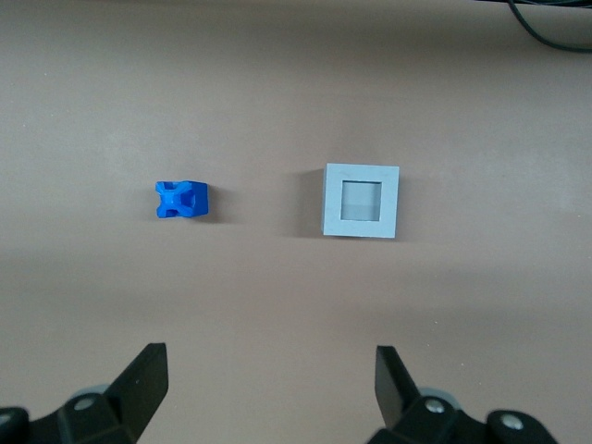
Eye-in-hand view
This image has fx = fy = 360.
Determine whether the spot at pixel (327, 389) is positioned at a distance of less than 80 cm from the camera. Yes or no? yes
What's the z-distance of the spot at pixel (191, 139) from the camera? Around 51.5 cm.
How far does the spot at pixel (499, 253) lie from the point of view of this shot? It's about 53.2 cm away.
